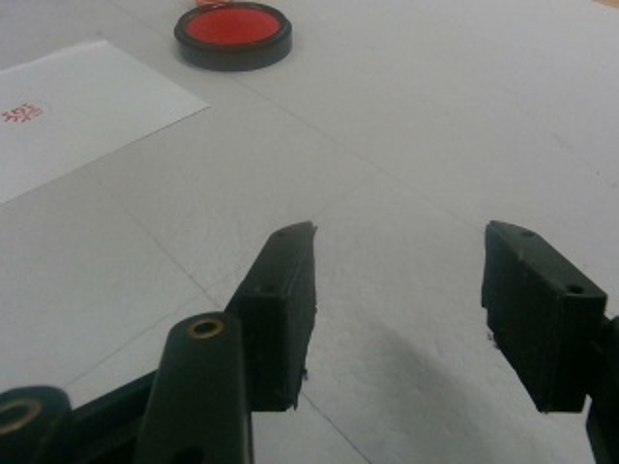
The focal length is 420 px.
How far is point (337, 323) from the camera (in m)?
0.138
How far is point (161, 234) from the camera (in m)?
0.158
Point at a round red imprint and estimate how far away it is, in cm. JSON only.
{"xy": [231, 26], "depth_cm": 25.3}
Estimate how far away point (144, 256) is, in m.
0.151
